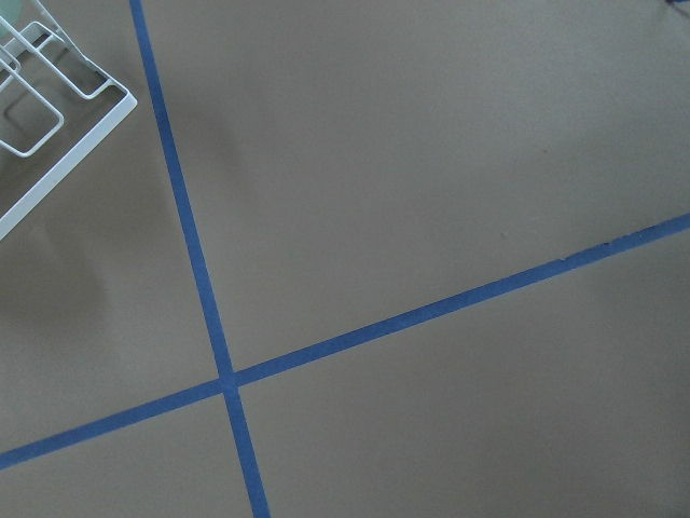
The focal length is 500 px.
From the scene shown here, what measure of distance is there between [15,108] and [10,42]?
59 mm

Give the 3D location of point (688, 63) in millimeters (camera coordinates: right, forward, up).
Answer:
(253, 367, 147)

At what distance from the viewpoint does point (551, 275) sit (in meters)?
0.329

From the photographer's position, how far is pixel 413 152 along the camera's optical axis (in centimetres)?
36.6

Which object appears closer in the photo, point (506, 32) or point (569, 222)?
point (569, 222)

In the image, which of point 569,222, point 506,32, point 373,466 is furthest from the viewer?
point 506,32

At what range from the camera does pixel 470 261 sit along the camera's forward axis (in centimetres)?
33.7

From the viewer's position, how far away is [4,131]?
405 millimetres

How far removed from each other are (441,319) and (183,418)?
17.9 centimetres

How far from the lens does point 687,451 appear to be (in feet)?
0.951

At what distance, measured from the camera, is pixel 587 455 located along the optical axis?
29.5 cm

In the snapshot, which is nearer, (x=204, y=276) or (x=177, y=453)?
(x=177, y=453)

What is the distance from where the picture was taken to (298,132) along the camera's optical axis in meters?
0.381

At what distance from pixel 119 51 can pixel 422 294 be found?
0.325 meters

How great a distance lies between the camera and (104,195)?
0.380m

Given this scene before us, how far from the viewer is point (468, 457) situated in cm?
30.1

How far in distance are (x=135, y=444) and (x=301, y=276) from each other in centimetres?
15.1

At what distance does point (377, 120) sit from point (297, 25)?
0.375ft

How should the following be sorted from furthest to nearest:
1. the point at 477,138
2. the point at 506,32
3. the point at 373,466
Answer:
the point at 506,32
the point at 477,138
the point at 373,466

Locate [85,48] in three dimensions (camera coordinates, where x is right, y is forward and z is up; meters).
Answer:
(-0.222, 0.426, 0.182)

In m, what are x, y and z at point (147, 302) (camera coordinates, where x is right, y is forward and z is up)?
(-0.138, 0.350, -0.028)

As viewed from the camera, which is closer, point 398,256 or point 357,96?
point 398,256

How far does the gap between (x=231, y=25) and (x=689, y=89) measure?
357 mm
